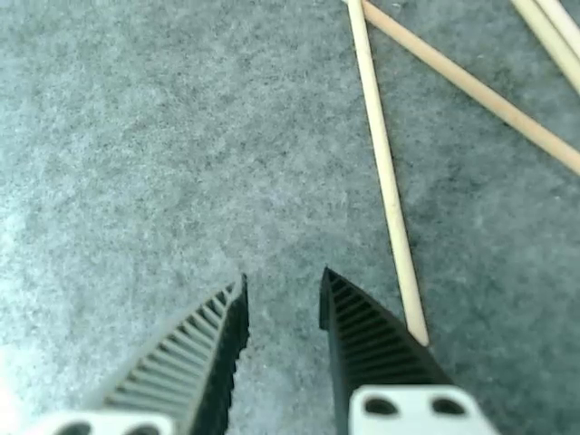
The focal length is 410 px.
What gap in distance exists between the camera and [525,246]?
136 millimetres

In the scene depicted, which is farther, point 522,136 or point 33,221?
point 33,221

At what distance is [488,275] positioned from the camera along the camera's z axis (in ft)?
0.444

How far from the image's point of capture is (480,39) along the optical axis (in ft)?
0.505

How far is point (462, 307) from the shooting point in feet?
0.441

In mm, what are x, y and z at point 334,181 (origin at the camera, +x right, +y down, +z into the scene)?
(17, -14, 151)

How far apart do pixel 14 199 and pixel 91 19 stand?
8.8 cm

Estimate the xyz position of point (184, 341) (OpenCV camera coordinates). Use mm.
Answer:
(-24, 28, 95)

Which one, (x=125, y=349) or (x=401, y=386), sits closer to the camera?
(x=401, y=386)

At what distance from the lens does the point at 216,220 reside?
155mm

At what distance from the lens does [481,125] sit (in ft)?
0.481

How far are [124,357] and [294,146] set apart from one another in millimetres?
100

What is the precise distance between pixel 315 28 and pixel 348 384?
13.9 centimetres

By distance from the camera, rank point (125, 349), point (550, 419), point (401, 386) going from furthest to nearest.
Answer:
point (125, 349), point (550, 419), point (401, 386)

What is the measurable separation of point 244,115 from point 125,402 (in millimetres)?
115

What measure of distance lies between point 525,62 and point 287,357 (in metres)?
0.136

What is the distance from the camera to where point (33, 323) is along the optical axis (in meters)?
0.158

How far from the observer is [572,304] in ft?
0.425

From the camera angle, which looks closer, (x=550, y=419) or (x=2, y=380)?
(x=550, y=419)

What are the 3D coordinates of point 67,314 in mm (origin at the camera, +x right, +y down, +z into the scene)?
(-84, 37, 157)

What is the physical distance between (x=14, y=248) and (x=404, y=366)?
15.9 cm

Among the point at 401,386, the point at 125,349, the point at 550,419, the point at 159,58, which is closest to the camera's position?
the point at 401,386

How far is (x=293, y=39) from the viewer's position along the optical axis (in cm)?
16.7
